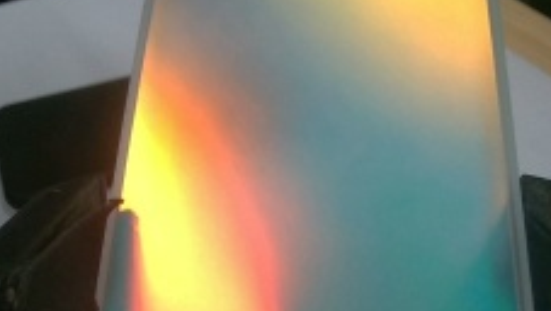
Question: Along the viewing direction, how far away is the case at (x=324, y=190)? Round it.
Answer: It's about 9 centimetres away.

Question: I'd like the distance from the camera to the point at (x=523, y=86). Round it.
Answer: 37 centimetres from the camera.

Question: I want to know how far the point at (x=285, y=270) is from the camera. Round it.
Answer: Roughly 8 centimetres from the viewpoint.

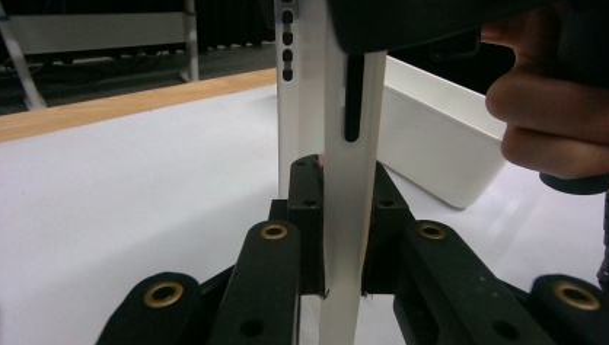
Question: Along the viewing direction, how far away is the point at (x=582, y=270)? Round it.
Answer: It's about 31 centimetres away.

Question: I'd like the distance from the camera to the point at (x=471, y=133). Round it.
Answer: 29 centimetres from the camera.

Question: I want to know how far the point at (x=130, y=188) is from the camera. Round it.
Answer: Roughly 29 centimetres from the viewpoint.

